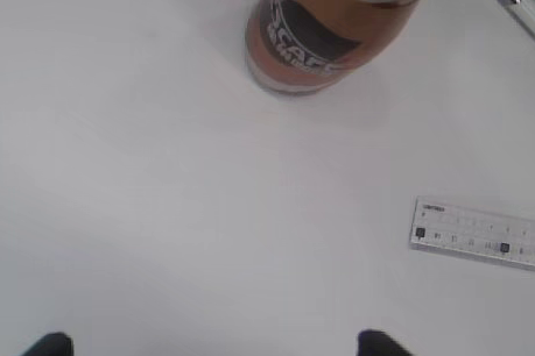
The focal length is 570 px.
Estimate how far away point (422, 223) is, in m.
0.33
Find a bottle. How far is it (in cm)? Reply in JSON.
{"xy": [324, 18], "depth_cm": 22.2}
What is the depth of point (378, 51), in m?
0.24
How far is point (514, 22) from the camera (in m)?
0.34
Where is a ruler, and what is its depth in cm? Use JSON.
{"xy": [445, 229], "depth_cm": 32.9}
